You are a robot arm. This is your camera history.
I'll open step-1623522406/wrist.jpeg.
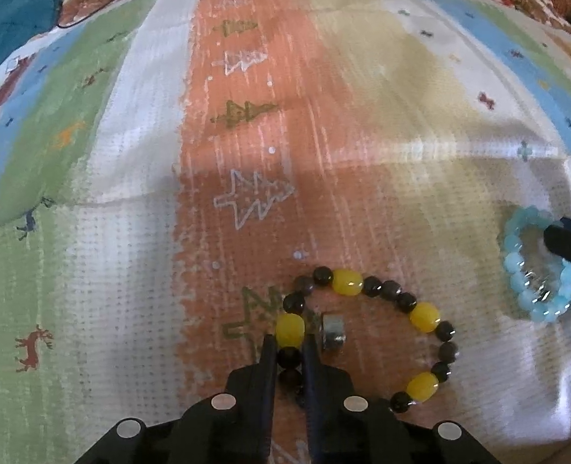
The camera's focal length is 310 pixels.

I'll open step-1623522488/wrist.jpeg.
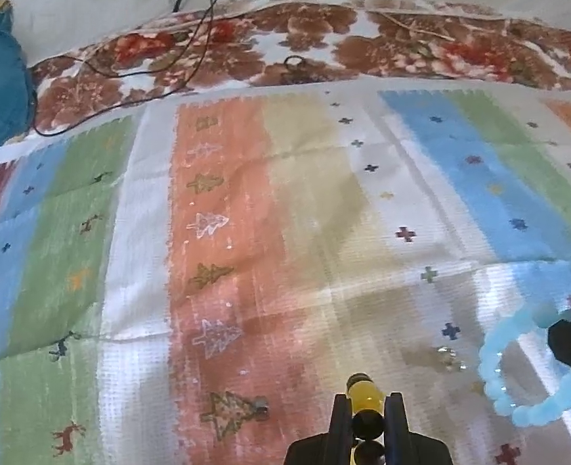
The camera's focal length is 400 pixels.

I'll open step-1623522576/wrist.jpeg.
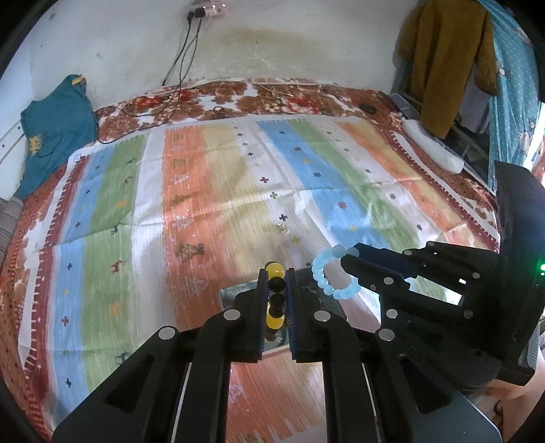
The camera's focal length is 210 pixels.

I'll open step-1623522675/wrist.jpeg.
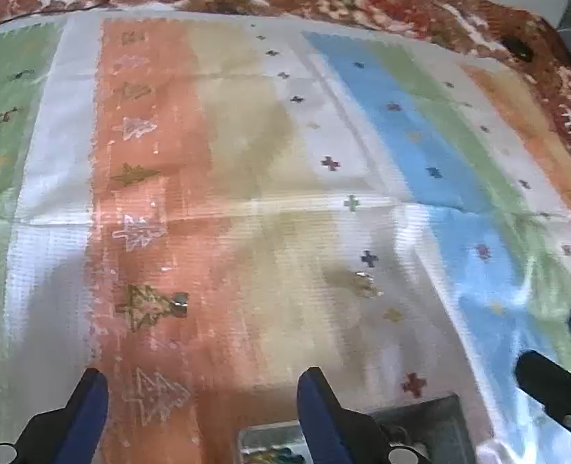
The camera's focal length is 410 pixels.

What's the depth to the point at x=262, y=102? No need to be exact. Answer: approximately 46 centimetres
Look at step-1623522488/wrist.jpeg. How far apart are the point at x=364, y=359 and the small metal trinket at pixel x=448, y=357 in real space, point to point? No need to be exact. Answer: approximately 7 centimetres
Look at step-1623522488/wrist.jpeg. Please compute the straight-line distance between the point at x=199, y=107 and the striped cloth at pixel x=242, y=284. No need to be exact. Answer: approximately 35 centimetres
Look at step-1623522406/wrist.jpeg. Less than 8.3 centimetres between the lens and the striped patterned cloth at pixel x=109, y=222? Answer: no
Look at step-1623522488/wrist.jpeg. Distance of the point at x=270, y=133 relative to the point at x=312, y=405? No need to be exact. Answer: approximately 36 centimetres
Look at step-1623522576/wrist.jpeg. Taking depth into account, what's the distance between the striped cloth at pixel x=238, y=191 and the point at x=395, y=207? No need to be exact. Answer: approximately 39 centimetres
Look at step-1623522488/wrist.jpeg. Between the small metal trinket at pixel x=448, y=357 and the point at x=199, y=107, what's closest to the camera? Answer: the small metal trinket at pixel x=448, y=357
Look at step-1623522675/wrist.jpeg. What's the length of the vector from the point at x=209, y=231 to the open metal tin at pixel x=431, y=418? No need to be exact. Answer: approximately 22 centimetres
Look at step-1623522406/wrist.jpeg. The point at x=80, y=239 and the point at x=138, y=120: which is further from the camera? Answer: the point at x=138, y=120
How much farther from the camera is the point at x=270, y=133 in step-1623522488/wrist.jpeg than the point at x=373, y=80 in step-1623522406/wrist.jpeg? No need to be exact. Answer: 33 centimetres
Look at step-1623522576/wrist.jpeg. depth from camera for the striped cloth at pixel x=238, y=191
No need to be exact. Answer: approximately 43 centimetres
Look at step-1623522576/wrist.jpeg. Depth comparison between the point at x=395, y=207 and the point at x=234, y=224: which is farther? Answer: the point at x=395, y=207
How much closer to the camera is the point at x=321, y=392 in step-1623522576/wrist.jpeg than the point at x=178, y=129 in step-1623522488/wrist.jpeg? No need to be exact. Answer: 34 centimetres
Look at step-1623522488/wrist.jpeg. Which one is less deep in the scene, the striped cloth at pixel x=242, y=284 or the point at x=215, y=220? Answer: the striped cloth at pixel x=242, y=284
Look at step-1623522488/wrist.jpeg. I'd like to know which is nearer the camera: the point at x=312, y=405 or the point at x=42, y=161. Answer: the point at x=312, y=405
